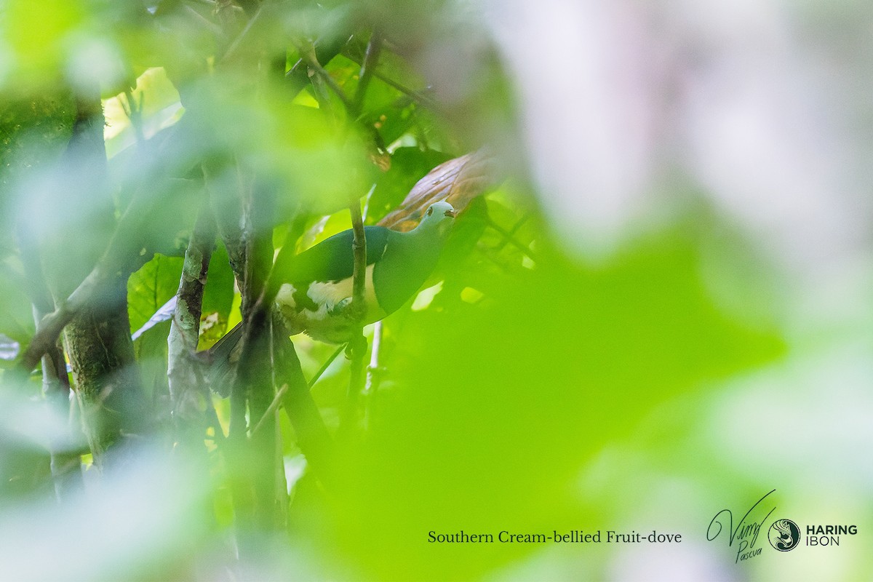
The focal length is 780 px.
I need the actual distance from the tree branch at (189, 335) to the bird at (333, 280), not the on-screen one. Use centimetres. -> 17.2 centimeters.
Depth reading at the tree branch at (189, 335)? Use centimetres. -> 83.2 centimeters.
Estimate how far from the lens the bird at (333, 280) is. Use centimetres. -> 79.7 centimeters.
